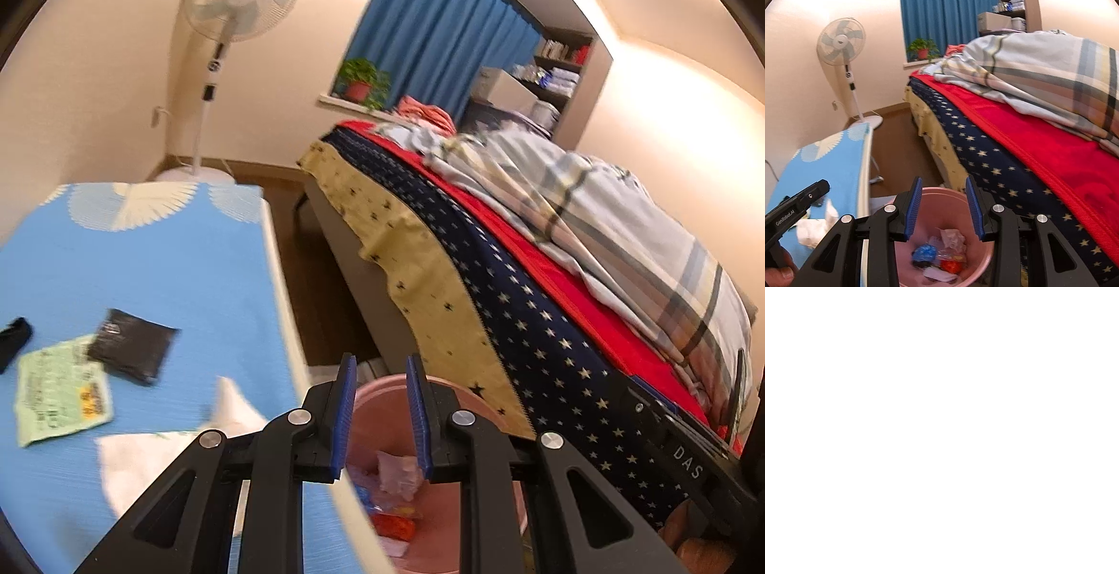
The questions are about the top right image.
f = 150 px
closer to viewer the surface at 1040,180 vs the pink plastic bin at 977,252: the surface at 1040,180
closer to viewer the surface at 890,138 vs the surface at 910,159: the surface at 910,159
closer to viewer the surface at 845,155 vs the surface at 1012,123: the surface at 1012,123
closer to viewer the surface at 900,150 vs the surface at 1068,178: the surface at 1068,178
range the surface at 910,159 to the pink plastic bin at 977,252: 28.2 inches
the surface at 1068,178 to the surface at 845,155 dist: 22.0 inches
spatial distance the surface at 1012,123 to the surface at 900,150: 35.5 inches
